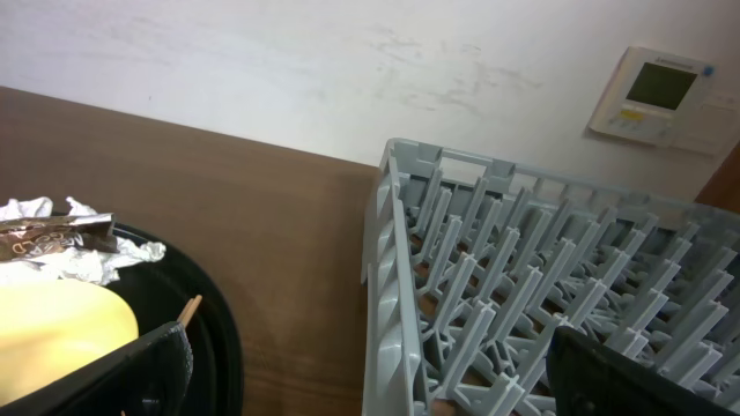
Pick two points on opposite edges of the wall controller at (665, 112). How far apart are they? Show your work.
Real size ≈ 13.2 cm
Endpoints: (658, 146), (679, 56)
Size in pixels = √((679 - 658)² + (146 - 56)²) = 92 px
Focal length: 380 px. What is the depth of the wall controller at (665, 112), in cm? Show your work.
Depth = focal length · real size / size in pixels = 380 · 13.2 / 92 = 54.5 cm
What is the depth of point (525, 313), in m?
0.365
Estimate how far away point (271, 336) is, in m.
0.294
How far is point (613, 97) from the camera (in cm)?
54.9
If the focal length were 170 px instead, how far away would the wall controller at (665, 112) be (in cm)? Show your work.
Depth = focal length · real size / size in pixels = 170 · 13.2 / 92 = 24.4 cm
